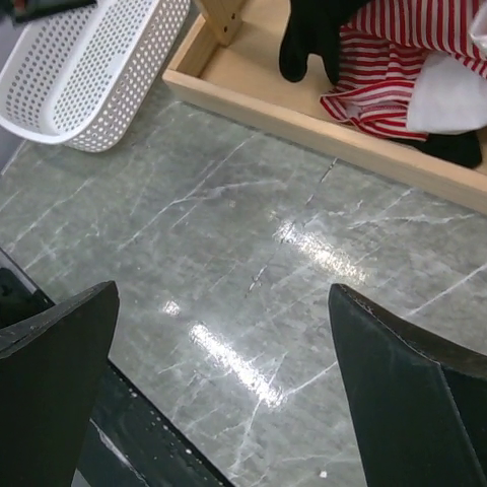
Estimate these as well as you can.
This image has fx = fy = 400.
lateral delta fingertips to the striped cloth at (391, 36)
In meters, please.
0.159 m right
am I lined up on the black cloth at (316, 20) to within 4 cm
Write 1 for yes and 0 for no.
0
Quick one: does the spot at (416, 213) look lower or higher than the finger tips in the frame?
higher
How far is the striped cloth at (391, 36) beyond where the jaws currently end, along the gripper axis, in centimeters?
33.2 cm
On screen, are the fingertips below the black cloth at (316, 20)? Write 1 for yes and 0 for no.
1
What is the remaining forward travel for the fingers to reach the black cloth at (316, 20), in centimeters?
30.0 cm
